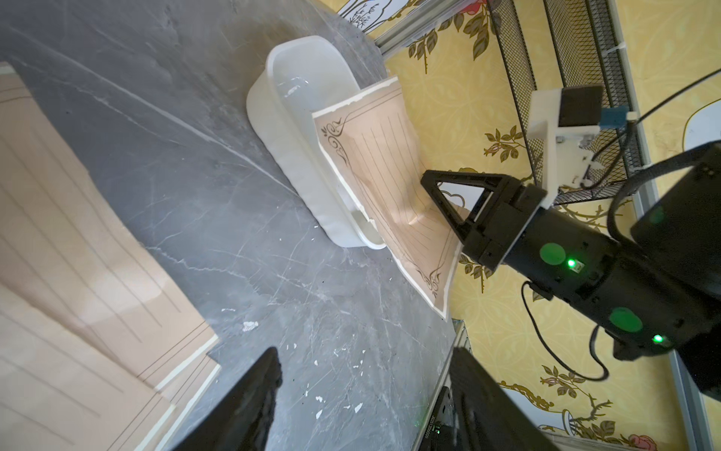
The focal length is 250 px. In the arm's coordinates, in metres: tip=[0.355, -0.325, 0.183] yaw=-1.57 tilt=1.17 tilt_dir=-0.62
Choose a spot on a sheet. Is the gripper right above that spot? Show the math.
Sheet: at (366, 133)
Spot straight below the gripper: (197, 346)
Offset right in the picture: about 0.073 m
Offset up in the picture: about 0.170 m
Picture right, in the arm's axes = (cos(yaw), sin(yaw)) = (cos(-1.57), sin(-1.57)) = (0.001, -1.000)
Picture up, in the arm's axes = (-sin(yaw), cos(yaw)) = (1.000, 0.001)
Move = offset right * picture right + offset up * picture up = 0.073 * (0.001, -1.000) + 0.170 * (1.000, 0.001) = (0.170, -0.073) m
New position = tip + move = (0.355, -0.325) + (0.170, -0.073) = (0.525, -0.398) m
Length of the move = sqrt(0.170^2 + (-0.073)^2) = 0.185 m
Lined up (within 0.02 m)? 0.185 >= 0.02, so no
